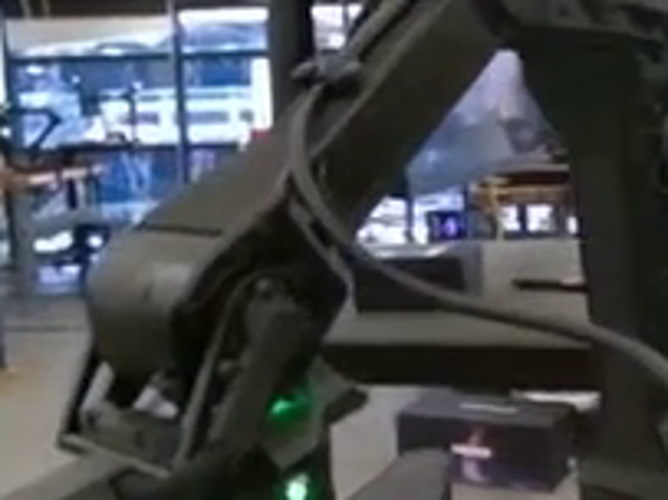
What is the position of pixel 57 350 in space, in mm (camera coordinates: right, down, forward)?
(-1277, 481, 5277)

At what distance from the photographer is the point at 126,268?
0.36 metres

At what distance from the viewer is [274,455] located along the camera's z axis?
35.6cm

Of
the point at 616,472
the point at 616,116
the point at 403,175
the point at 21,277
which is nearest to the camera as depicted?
the point at 403,175

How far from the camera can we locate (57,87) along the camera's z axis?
575.1cm

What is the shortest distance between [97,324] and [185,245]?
0.137ft

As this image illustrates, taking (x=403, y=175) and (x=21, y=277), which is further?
(x=21, y=277)

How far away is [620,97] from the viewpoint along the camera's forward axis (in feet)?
1.56

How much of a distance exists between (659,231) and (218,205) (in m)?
0.24

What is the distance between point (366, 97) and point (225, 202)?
6.7 centimetres

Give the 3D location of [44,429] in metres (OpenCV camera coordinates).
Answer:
(-1.056, 0.673, 4.151)

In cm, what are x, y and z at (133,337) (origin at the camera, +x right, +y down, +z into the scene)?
(-6.2, 2.8, 35.2)

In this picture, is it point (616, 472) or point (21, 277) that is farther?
point (21, 277)

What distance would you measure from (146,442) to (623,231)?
0.27m

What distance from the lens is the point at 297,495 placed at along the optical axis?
0.36 m

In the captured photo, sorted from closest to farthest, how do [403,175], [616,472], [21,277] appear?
[403,175] → [616,472] → [21,277]

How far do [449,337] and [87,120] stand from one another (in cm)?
502.3

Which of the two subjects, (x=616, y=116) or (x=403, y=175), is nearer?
(x=403, y=175)

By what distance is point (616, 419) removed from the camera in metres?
0.56

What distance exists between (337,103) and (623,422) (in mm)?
259

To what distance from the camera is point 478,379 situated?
37.70 inches

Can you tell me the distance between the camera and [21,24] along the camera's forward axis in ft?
19.03

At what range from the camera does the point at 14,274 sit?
18.490 feet
